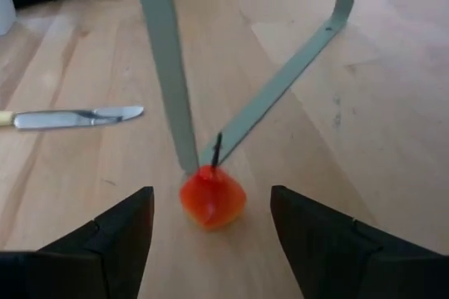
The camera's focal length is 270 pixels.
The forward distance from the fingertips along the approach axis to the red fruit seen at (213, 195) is 0.4 inches.
